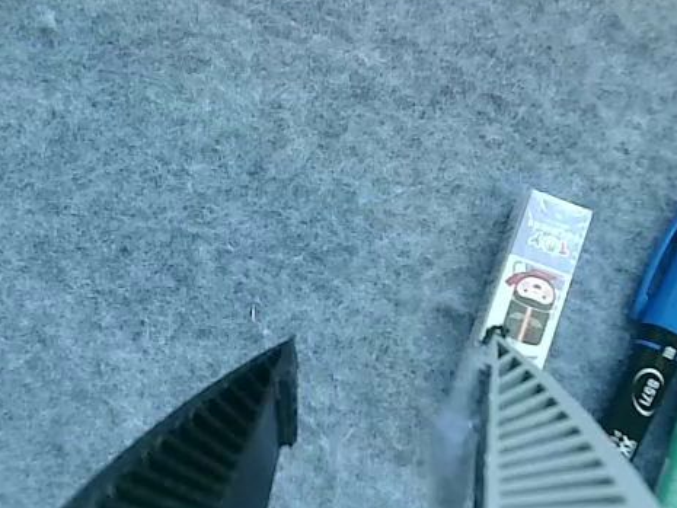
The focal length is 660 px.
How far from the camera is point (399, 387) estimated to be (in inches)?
6.81

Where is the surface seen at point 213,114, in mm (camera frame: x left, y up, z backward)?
(36, 40, -186)

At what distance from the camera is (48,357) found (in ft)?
0.56

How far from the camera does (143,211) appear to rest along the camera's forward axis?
179mm

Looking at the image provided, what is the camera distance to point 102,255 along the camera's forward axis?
176mm

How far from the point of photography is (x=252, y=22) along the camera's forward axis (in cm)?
19.3

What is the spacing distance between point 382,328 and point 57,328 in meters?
0.09

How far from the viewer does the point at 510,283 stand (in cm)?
16.9

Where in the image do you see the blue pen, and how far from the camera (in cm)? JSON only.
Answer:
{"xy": [673, 300], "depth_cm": 17.6}

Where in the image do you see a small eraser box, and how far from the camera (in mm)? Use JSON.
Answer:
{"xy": [535, 281], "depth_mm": 169}

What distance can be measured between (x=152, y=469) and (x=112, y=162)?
0.11 meters

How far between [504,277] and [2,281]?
132 mm

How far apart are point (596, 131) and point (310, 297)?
0.10 metres

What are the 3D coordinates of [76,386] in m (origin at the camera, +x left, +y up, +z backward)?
(0.068, -0.034, -0.168)

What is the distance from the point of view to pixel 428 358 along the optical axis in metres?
0.17

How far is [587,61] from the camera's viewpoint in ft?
0.65
